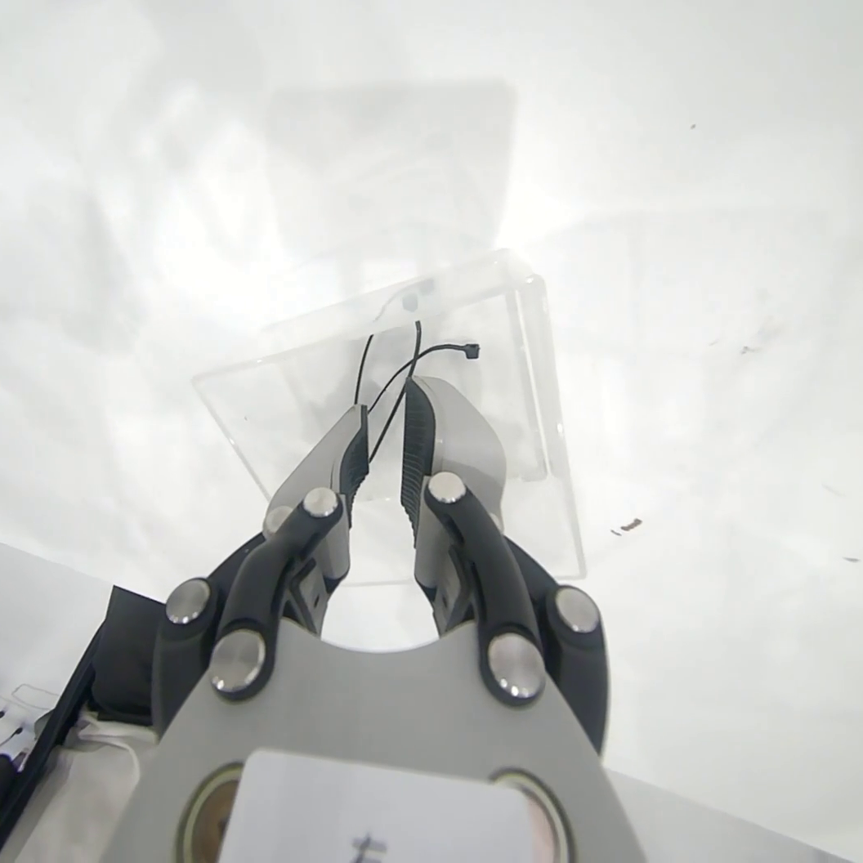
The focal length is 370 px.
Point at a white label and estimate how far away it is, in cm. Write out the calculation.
Location: (300, 807)
Endpoints: (234, 806), (527, 806)
Span in pixels = 527 − 234 = 293 px
True span ≈ 3.8 cm
Depth = focal length × true span / span in pixels = 370 × 3.8 / 293 = 4.8 cm
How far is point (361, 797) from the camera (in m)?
0.048
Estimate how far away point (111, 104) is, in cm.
11.0
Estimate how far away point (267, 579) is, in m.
0.072
